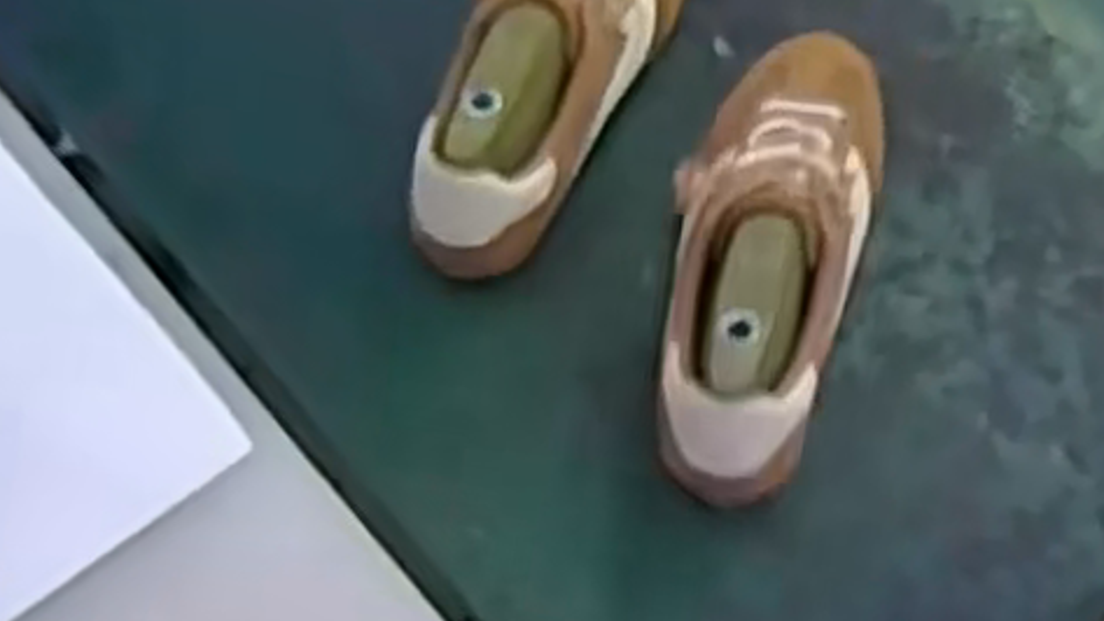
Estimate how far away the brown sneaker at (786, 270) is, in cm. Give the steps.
Edge pixels: (822, 34), (690, 495)
Actual span across the view ≈ 20.5 cm
Span in pixels = sqrt((822 - 690)^2 + (495 - 34)^2) = 480 px
Focal length ≈ 1600 px
Distance from the camera = focal length * actual span / span in pixels = 1600 * 20.5 / 480 = 68.3 cm
